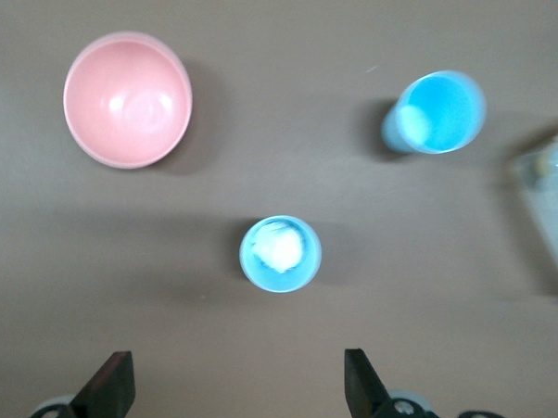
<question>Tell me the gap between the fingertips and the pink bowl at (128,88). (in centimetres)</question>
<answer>35.1 cm</answer>
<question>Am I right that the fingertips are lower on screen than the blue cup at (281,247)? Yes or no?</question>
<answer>yes</answer>
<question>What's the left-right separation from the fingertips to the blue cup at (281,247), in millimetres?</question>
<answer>33 mm to the right</answer>
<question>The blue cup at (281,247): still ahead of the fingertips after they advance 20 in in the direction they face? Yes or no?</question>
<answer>no</answer>
